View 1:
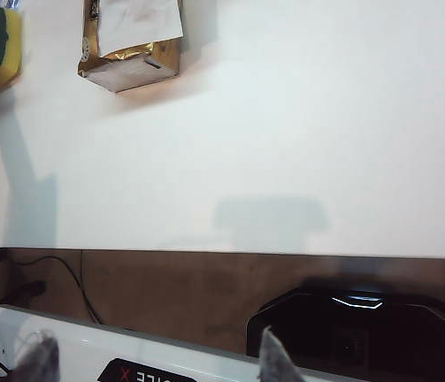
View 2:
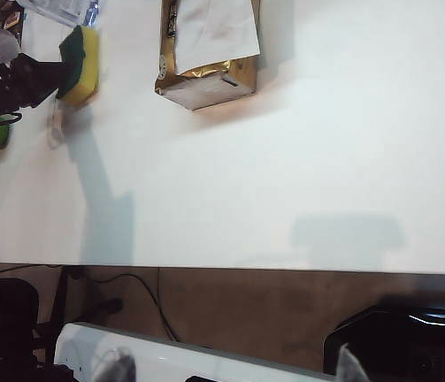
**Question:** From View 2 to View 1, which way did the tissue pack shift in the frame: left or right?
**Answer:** left

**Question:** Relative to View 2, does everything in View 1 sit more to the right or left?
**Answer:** left

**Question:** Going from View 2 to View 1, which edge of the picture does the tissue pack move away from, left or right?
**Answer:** right

